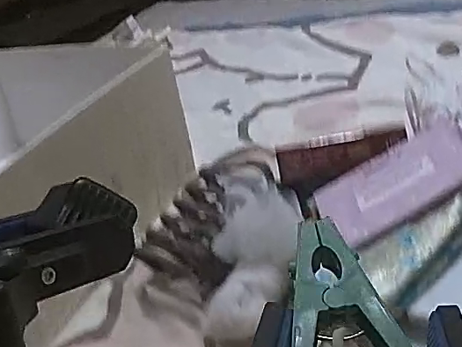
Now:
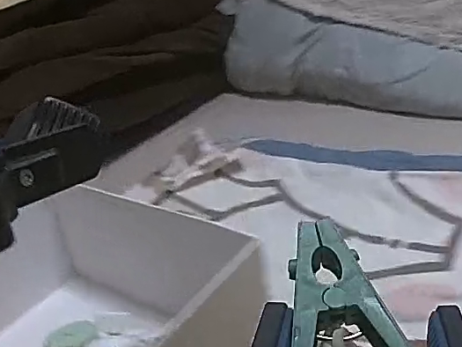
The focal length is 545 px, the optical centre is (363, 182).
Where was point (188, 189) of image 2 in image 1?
hidden
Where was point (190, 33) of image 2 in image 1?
out of view
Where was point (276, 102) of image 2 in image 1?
[206, 1]
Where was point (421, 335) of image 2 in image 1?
[326, 135]
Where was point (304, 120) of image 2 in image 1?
[232, 11]
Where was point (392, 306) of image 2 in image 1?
[300, 120]
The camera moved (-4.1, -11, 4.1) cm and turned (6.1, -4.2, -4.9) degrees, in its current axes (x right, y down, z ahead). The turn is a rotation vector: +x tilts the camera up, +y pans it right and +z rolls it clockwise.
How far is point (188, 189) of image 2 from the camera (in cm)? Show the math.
Match in image 1: hidden, so can't triangulate
Depth by eye ≈ 63.8 cm
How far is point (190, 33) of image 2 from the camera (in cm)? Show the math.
Match in image 1: out of view, so can't triangulate
Depth by eye ≈ 87.2 cm
